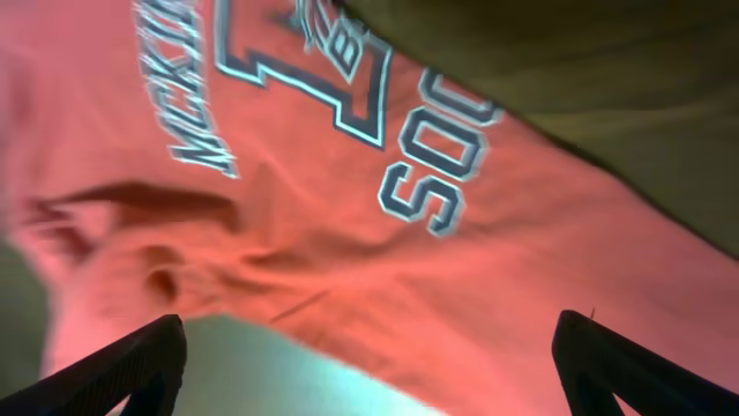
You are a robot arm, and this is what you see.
From the fingertips, the distance to the shirt seen at x=346, y=197 comes to 14.6 cm.
